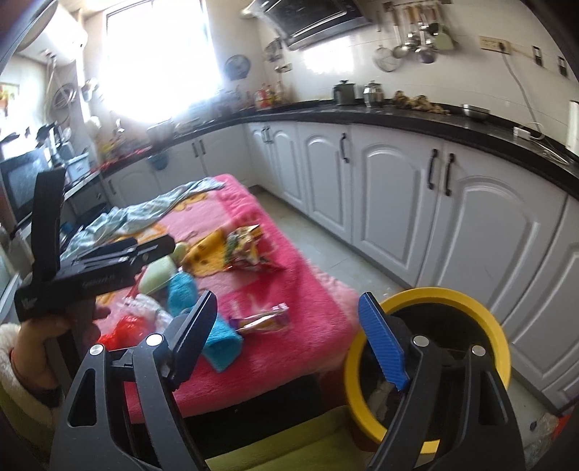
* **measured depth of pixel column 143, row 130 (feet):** 5
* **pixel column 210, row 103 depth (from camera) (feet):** 6
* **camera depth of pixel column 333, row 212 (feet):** 4
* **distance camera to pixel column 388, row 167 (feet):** 2
